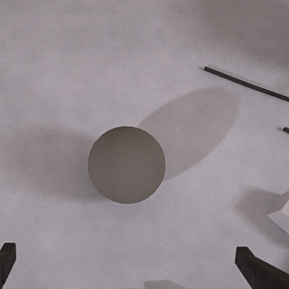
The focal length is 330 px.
In terms of distance from the camera, does pixel <285, 220> exceed the ball at <126, 165>? Write 1 for yes and 0 for no.
=> 1
In terms of distance from the camera, does pixel <75, 271> exceed pixel <26, 66>? Write 1 for yes and 0 for no.
=> 0
In terms of distance from the camera, does pixel <139, 66> exceed pixel <103, 259>? Write 1 for yes and 0 for no.
=> 1
Checking: how far is pixel <192, 161> from my camera right now?
=> 28.7 centimeters
Pixel <103, 259> is how far from the ball at <126, 165>?
=> 7.8 centimeters
